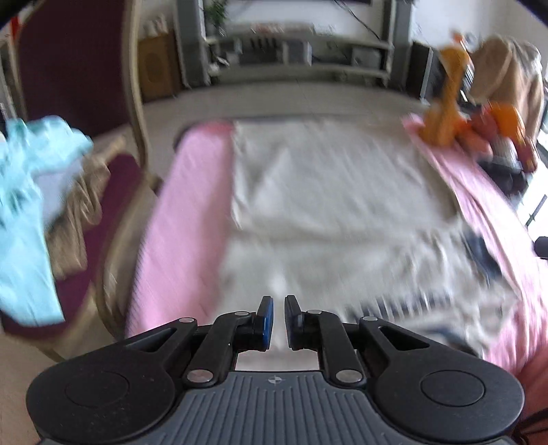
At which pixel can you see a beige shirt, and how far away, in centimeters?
(325,212), 34.6 centimeters

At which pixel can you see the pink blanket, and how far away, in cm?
(178, 233), 33.0 cm

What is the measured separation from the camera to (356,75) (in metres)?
1.972

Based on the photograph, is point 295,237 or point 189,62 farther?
point 189,62

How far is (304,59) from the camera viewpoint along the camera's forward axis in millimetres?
1762

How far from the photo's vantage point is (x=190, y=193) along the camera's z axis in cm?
38.3

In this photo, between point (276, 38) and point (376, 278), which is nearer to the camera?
point (376, 278)

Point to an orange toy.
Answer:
(445,113)

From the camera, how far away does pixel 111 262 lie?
277mm

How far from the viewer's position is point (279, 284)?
0.270m

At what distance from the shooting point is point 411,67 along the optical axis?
67.96 inches

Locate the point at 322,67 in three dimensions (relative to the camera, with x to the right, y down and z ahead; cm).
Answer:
(39.6, -152.1, 182.4)

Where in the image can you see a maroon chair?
(69, 68)

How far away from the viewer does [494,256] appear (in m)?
0.283

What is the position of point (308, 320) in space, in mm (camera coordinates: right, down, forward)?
(13, 33, 104)

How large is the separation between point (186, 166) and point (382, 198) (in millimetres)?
343

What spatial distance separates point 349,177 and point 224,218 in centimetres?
21.5

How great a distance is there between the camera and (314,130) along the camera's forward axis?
1.650 feet

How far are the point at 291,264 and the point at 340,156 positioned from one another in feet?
0.865

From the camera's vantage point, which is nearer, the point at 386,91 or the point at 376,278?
the point at 376,278

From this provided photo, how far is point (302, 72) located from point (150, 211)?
2.235 meters
